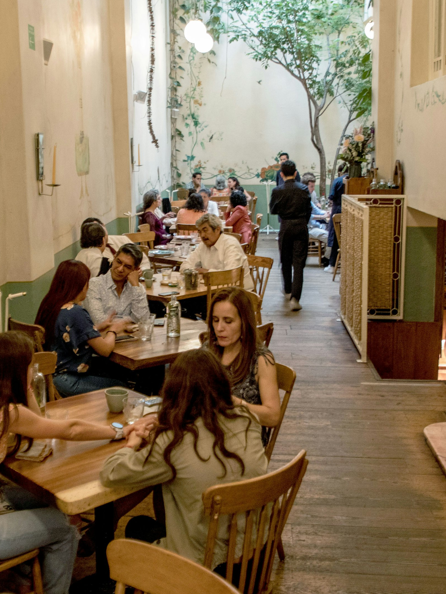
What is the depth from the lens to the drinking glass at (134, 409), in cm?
323.8
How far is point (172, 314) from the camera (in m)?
4.500
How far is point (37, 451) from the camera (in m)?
2.795
